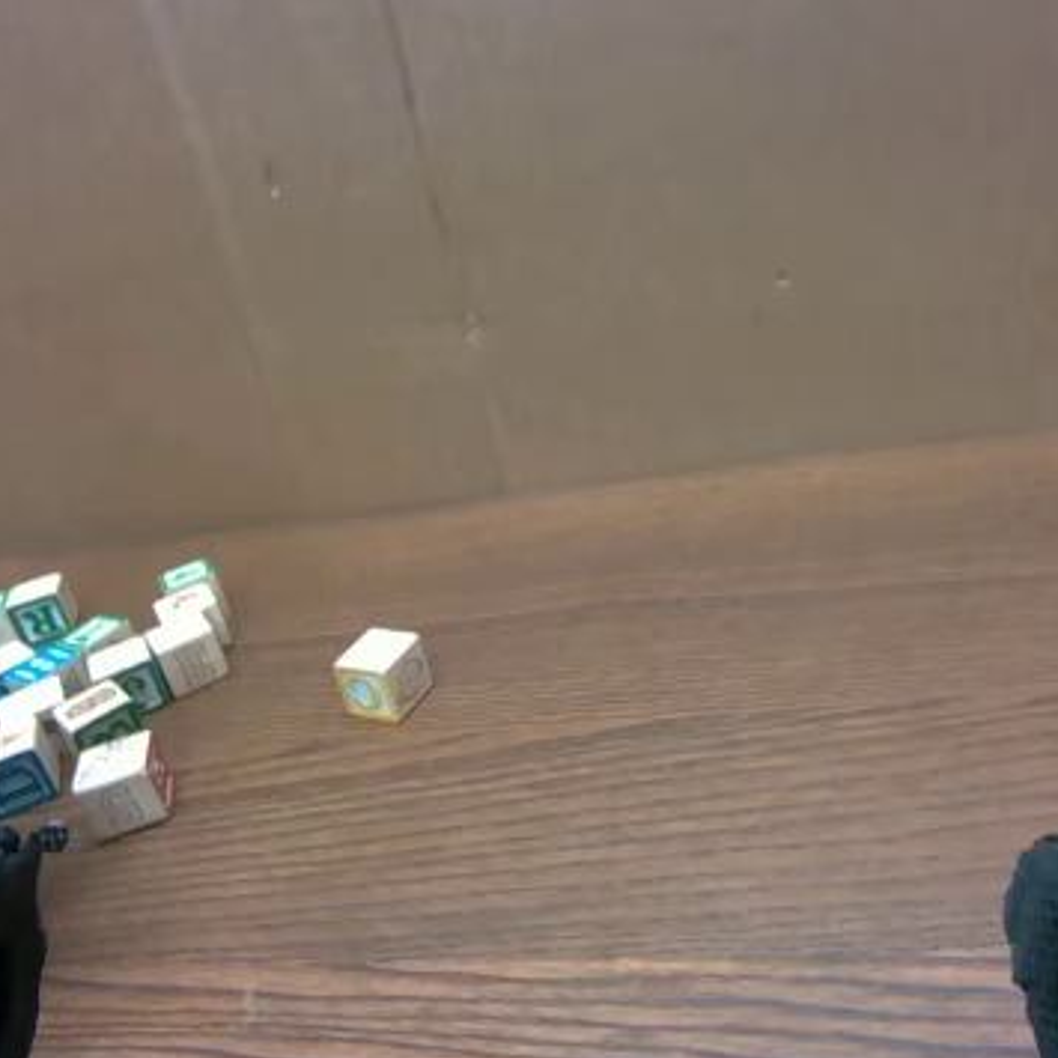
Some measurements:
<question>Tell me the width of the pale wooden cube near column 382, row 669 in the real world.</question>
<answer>about 0.046m</answer>
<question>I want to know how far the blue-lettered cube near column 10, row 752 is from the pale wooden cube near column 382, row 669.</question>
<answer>about 0.172m</answer>
